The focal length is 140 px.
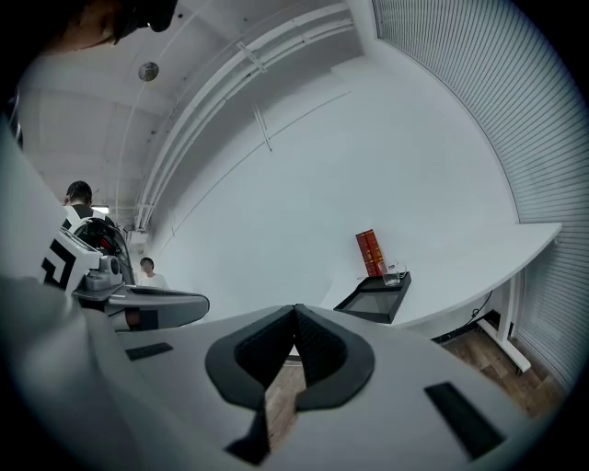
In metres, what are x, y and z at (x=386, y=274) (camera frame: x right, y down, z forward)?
(0.384, 0.160, 0.514)

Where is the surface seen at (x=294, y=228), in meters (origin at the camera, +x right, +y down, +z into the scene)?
(0.002, -0.063, 1.088)

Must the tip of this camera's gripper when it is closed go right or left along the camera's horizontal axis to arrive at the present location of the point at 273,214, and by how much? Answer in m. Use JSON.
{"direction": "left", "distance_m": 0.171}

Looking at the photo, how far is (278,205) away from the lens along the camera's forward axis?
1.15m

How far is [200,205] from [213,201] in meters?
0.36

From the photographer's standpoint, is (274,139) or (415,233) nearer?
(415,233)

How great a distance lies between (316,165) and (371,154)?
409 mm

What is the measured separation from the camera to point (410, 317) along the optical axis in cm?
29.4

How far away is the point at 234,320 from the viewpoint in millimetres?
73

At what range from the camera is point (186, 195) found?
191.3 centimetres

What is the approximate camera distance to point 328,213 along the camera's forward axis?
3.185ft

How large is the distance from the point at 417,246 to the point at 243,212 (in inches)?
57.42

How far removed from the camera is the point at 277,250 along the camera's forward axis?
3.826 feet

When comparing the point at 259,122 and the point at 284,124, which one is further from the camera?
the point at 259,122

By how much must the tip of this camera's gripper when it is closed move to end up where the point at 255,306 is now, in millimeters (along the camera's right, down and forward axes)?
(-397, 670, 1210)

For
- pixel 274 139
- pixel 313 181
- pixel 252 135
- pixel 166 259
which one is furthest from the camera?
pixel 166 259

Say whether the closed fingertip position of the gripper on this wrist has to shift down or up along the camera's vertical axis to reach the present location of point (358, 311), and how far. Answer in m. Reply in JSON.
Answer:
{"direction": "down", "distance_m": 0.198}

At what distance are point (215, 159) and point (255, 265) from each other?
4.804ft

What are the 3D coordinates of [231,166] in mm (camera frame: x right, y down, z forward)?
(-714, -789, 1398)

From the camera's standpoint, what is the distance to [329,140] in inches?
36.58

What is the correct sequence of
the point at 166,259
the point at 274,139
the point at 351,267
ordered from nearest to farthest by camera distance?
the point at 351,267
the point at 274,139
the point at 166,259

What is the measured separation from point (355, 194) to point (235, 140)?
149.0 centimetres

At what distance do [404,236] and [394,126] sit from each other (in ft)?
2.60

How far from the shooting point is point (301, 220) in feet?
3.48

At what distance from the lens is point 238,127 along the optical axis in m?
1.36

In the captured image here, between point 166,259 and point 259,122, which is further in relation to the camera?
point 166,259

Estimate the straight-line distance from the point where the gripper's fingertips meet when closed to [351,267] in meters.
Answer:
0.91
